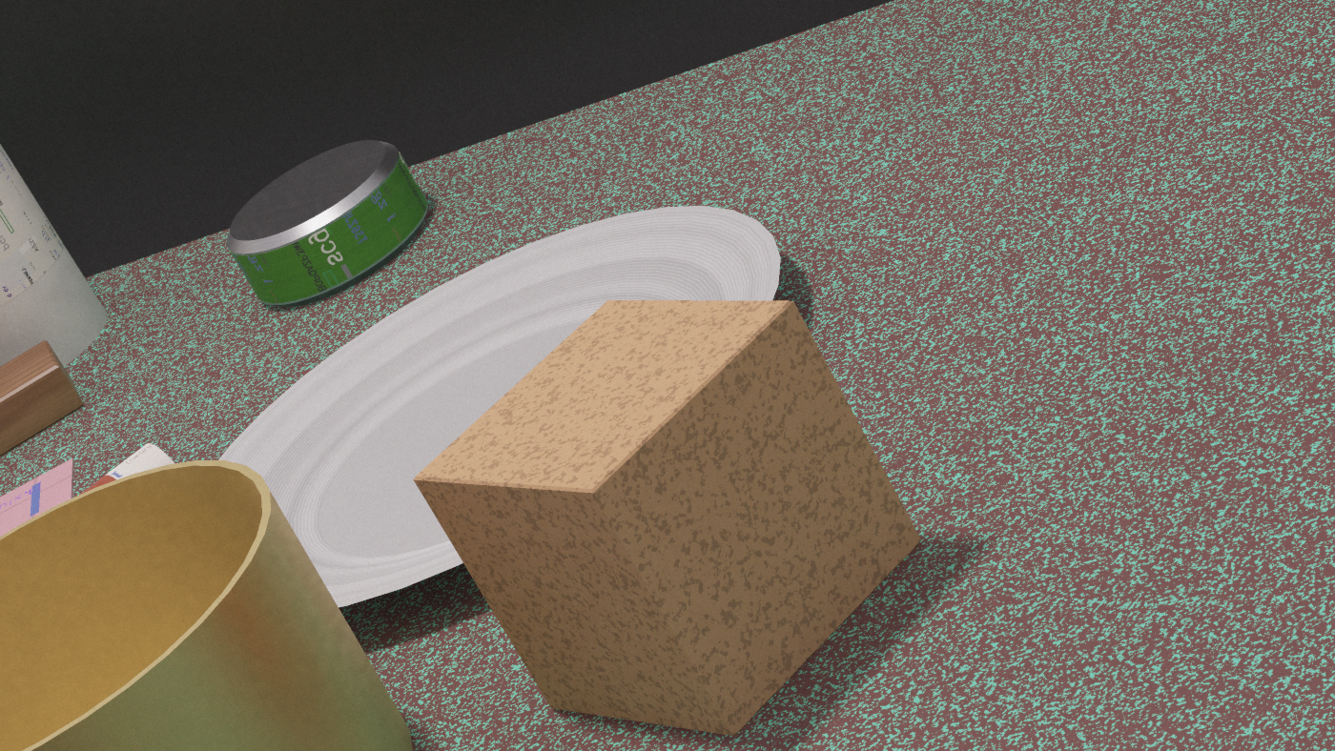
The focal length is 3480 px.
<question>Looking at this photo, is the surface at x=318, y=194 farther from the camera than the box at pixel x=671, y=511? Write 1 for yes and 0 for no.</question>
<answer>1</answer>
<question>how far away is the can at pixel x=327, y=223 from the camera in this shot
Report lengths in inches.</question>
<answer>~57.8 inches</answer>
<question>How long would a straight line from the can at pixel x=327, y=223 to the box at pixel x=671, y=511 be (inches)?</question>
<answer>~20.0 inches</answer>
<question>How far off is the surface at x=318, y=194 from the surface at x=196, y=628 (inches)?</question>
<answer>~19.9 inches</answer>
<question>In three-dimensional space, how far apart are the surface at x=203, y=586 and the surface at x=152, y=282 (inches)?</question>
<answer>~19.1 inches</answer>
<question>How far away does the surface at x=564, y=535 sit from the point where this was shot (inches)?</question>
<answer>~39.4 inches</answer>
